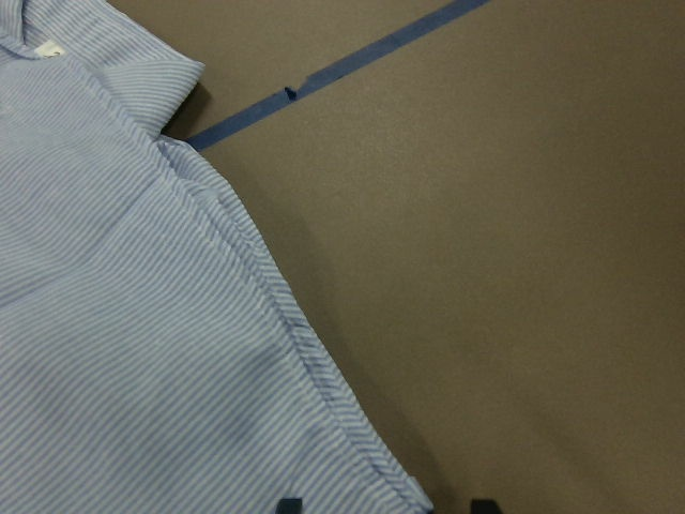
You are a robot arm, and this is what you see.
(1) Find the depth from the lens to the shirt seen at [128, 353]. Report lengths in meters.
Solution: 0.173 m
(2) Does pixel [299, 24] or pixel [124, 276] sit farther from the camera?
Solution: Pixel [299, 24]
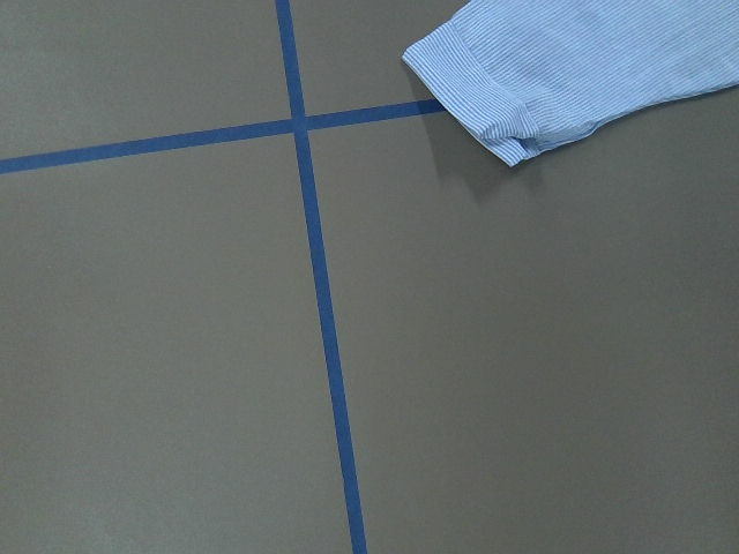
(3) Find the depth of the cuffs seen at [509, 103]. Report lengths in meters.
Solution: 0.371 m
